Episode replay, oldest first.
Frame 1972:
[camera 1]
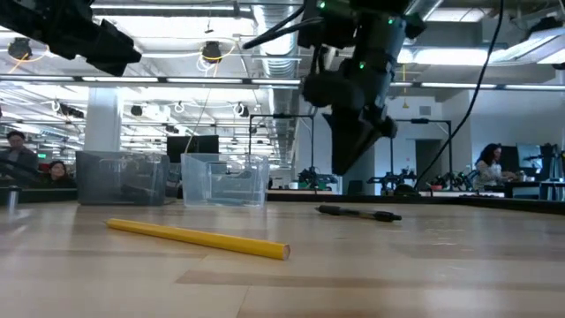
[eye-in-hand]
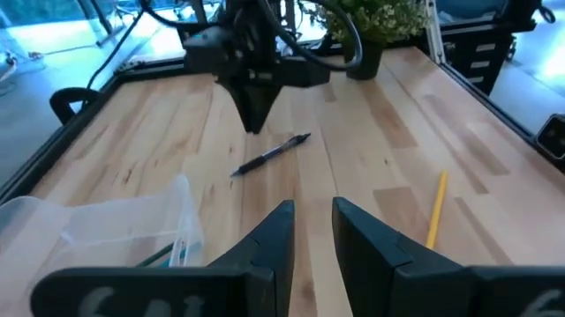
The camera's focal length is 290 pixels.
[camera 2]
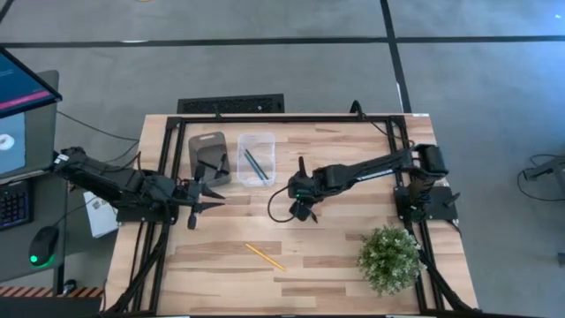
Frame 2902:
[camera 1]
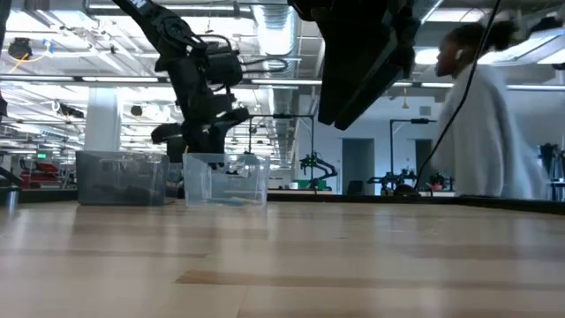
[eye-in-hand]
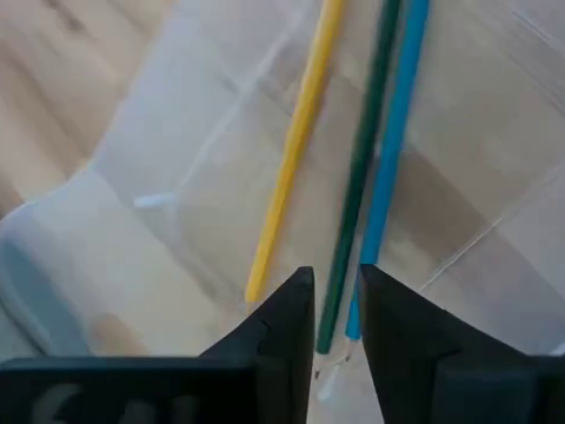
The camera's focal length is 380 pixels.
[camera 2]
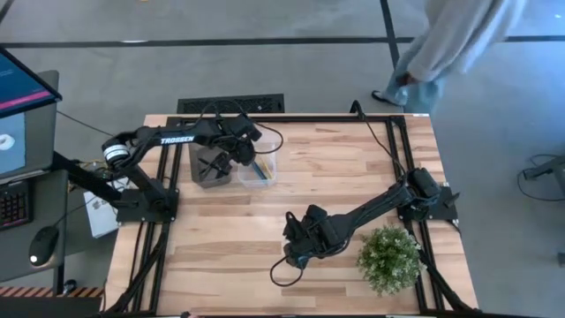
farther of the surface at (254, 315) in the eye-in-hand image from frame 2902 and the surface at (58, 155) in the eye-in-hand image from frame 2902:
the surface at (58, 155) in the eye-in-hand image from frame 2902
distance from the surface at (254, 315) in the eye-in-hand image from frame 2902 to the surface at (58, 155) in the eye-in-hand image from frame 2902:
21.3 cm
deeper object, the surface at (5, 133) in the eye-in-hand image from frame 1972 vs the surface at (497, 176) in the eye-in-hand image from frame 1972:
the surface at (5, 133) in the eye-in-hand image from frame 1972
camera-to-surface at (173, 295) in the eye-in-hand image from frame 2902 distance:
21.9 cm
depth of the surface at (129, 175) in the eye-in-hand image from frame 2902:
21.5 cm
